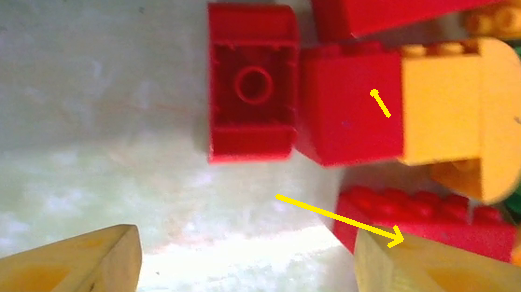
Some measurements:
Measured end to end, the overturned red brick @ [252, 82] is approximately 6 cm.
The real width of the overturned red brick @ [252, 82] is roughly 3 cm.
